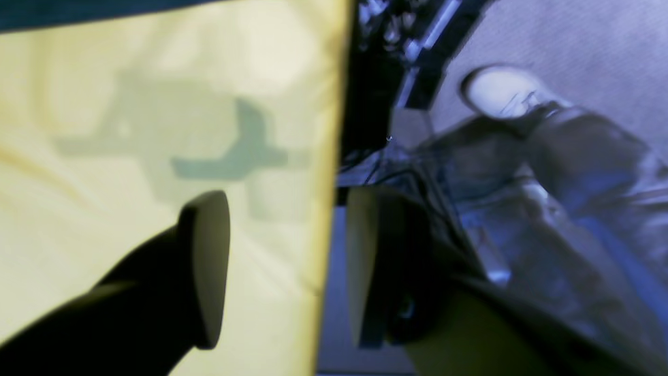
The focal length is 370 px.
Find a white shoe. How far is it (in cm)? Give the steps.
Pixel: (504, 92)
Edges: (460, 92), (553, 92)
Span in the image = 553 - 460 = 93 px
Physical span ~ 22.2 cm
Depth = focal length * physical span / span in the image = 370 * 22.2 / 93 = 88.3 cm
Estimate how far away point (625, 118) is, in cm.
101.2
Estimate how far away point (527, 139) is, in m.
0.928
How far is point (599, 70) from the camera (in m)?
0.927
